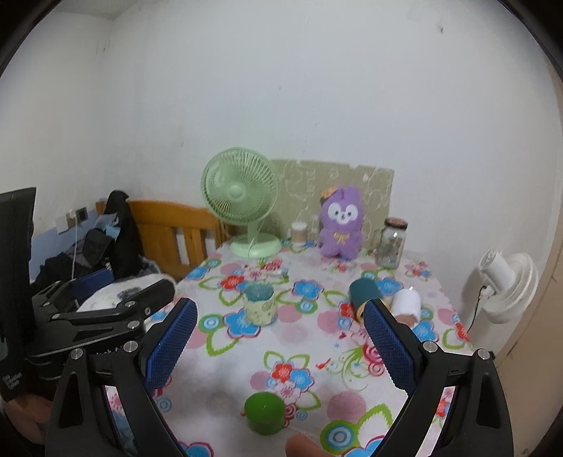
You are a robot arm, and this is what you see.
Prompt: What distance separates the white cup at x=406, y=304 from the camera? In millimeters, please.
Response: Approximately 345 mm.

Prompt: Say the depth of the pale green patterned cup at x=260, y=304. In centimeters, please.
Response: Maybe 36.8 cm.

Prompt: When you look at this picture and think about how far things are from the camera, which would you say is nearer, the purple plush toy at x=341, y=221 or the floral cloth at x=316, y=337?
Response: Closer: the floral cloth

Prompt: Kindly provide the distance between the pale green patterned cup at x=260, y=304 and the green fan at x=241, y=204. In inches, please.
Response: Estimated: 11.2 in.

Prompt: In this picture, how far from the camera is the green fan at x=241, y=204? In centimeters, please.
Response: 55.2 cm, roughly.

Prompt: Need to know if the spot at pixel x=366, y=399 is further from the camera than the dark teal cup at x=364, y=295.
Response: no

